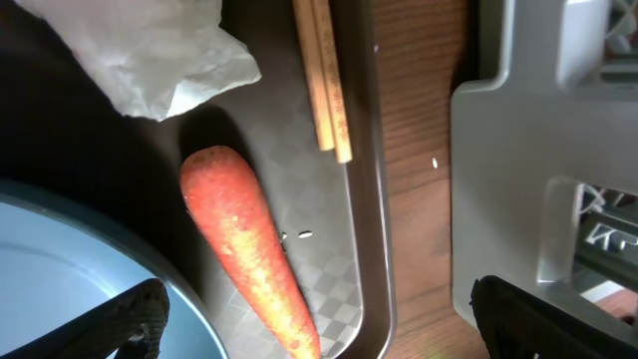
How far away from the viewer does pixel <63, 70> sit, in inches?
5 in
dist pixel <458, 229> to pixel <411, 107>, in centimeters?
8 cm
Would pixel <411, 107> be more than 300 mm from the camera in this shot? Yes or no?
No
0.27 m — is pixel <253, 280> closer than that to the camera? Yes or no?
Yes
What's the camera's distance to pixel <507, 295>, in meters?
0.08 m
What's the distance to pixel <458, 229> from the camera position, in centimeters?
20 cm
